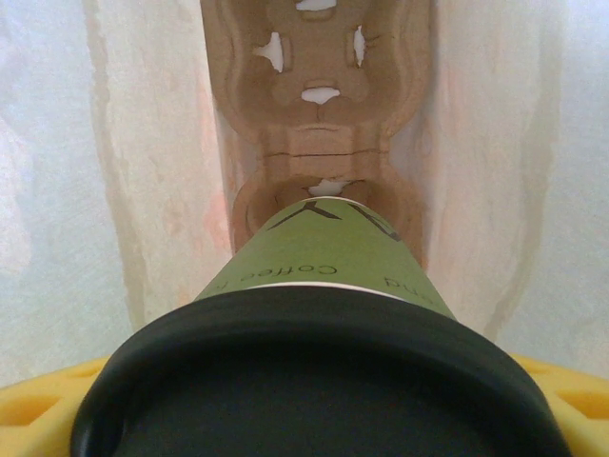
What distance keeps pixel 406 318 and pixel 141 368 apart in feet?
0.142

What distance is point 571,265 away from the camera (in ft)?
0.690

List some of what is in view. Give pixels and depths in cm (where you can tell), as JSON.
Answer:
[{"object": "black lid", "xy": [314, 382], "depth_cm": 5.4}, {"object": "takeout coffee", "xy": [328, 251]}, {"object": "brown pulp tray", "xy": [319, 57]}]

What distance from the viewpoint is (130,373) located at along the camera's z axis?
0.061 metres

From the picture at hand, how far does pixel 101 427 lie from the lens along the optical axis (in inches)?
2.69

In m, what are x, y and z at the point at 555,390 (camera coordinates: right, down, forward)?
(0.048, 0.030, 0.069)

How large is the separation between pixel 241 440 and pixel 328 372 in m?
0.015

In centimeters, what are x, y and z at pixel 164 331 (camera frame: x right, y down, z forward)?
(-2.1, 1.6, 5.9)

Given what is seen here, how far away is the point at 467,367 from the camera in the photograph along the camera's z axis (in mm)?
56

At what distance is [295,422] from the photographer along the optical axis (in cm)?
5.0

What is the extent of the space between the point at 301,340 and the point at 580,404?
2.26 inches

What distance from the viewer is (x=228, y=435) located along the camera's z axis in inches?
1.98

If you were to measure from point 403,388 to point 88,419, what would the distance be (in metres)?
0.056

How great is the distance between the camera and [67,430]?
6.3cm

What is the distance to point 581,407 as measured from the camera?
7.0cm
